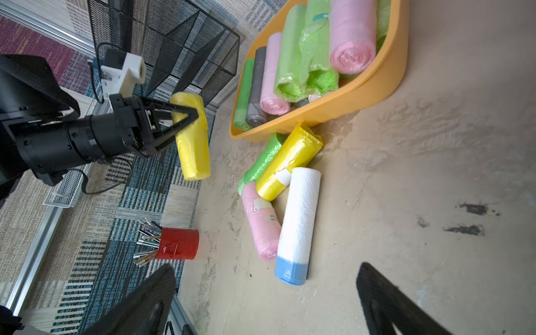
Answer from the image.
If the robot was trying to centre the pink roll at pixel (352,16), did its aim overshoot to the left?
1. yes 2. no
Answer:
1
A stop to keep the pink roll at pixel (352,16) from being dragged toward the gripper should go on which side of the pink roll at pixel (352,16), right or left, in the camera's view?
1. right 2. left
Answer:
2
Cutting a strip off one side of this photo to lose the yellow roll at pixel (192,138) but keep the green roll at pixel (276,140), which side should I cut, right or left?
1. left 2. right
Answer:
1
If the two were slid sideways, each keeping its distance from the camera, until they overlapped in the picture, which of the pink roll at pixel (352,16) or the yellow roll at pixel (192,138) would be partly hidden?
1. the pink roll 2. the yellow roll
Answer:
2
Moving leftward in the image from the yellow roll at pixel (192,138), is the gripper heading away from or toward the green roll at pixel (276,140)?
1. away from 2. toward
Answer:
1
